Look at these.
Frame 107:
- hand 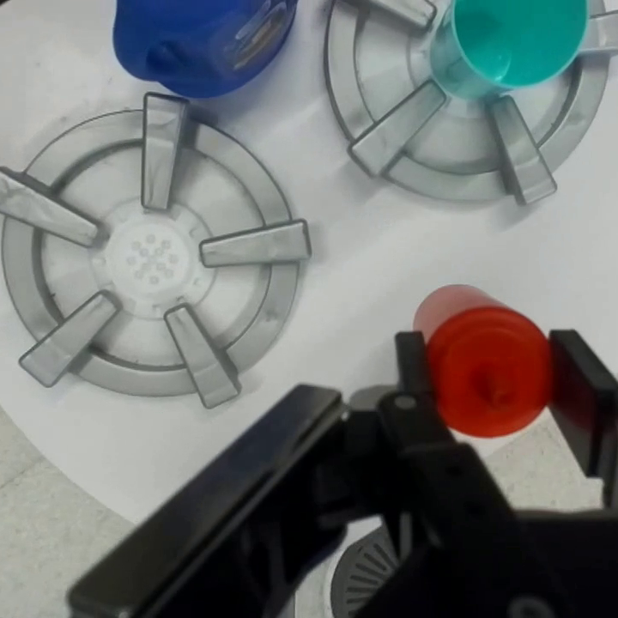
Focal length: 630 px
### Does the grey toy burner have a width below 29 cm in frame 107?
Yes

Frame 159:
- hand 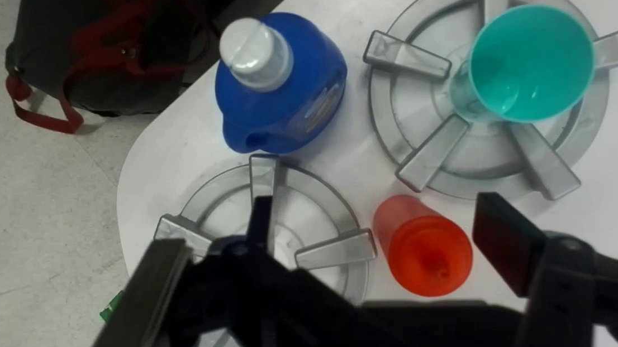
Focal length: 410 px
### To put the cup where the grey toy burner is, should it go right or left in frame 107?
Left

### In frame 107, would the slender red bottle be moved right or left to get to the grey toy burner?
Left

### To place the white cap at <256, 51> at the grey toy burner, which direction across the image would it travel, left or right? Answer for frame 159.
Right

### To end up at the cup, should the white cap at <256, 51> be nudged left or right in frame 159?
Right

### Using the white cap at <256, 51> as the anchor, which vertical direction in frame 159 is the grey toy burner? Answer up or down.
Down

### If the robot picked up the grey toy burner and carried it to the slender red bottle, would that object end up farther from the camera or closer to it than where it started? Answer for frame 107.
Closer

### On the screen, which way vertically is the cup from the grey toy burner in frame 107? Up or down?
Up

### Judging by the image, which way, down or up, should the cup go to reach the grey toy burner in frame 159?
Down

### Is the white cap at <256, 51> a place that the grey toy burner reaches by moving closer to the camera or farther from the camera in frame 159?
Closer

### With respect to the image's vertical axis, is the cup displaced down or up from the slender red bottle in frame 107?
Up

